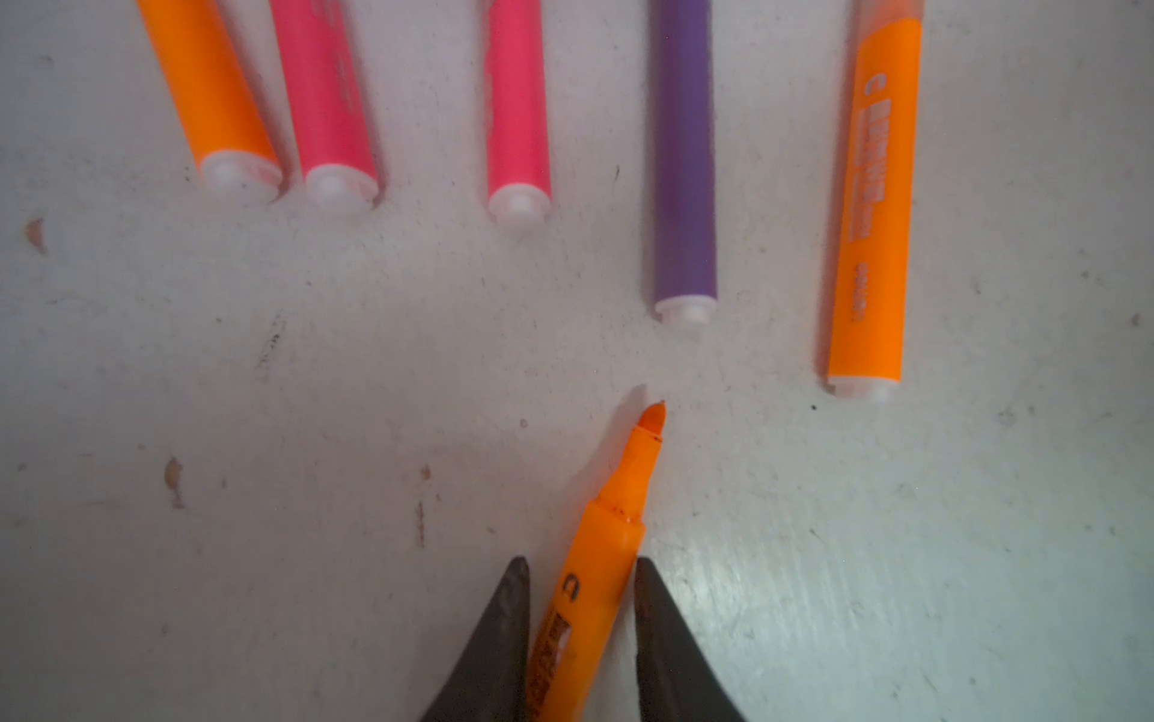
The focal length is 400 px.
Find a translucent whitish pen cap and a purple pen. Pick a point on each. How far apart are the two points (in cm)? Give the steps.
Translucent whitish pen cap: at (242, 176), depth ≈ 9.1 cm
Purple pen: at (683, 121), depth ≈ 10.5 cm
Offset in the image plane ≈ 10.5 cm
Depth offset = 10.5 − 9.1 = 1.4 cm
Total distance = √(offset in the image plane² + depth offset²) = √(10.5² + 1.4²) = 10.6 cm
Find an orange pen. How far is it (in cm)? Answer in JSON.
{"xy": [879, 169], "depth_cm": 10.6}
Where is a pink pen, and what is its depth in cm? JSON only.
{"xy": [342, 186], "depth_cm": 9.3}
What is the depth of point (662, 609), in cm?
7.7
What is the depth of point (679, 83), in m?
0.106
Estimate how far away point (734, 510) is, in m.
0.105
